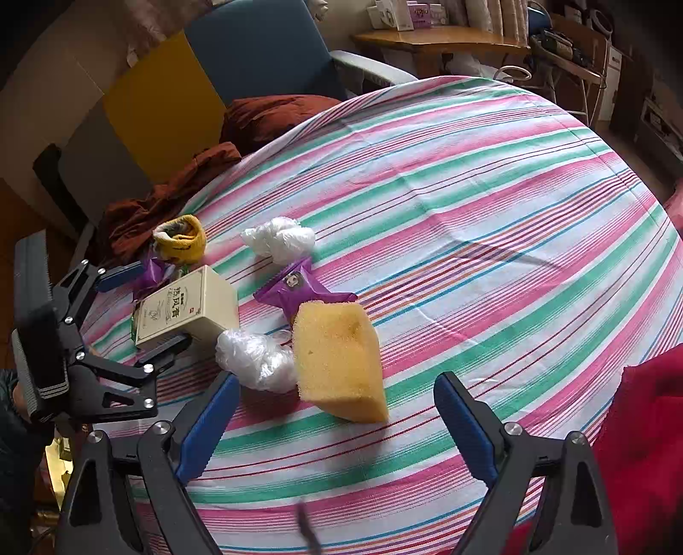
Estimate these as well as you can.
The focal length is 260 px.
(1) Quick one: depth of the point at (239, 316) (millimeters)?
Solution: 235 mm
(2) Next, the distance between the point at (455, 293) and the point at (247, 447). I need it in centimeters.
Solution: 20.3 cm
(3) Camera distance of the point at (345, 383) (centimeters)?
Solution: 11.8 cm
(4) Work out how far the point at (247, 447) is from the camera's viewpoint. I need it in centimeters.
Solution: 17.7 cm
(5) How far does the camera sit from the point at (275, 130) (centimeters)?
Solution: 43.5 cm
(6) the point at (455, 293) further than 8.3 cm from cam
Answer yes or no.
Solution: yes
